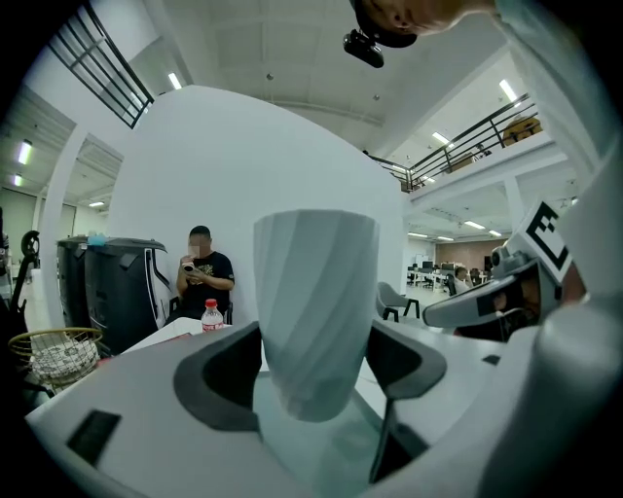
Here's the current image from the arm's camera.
[request] am i right that the cup at (314, 302) is further from camera than point (239, 200)
[reply] no
[request] Between point (444, 248) and point (352, 208), what's closest to the camera?
[reply] The nearer one is point (352, 208).
[request] What is the distance between the camera and point (205, 282)? In metres, please.
[reply] It's 0.95 meters away.
[request] Tell me how far it is between the cup at (314, 302) and point (431, 291). In metres, please.
[reply] Straight line: 7.07 meters.
[request] Depth of point (431, 291) from the viewer? In metres, please.
[reply] Estimated at 4.90 meters.
[request] Depth to point (179, 233), please. In metres, please.
[reply] It's roughly 1.15 meters from the lens.
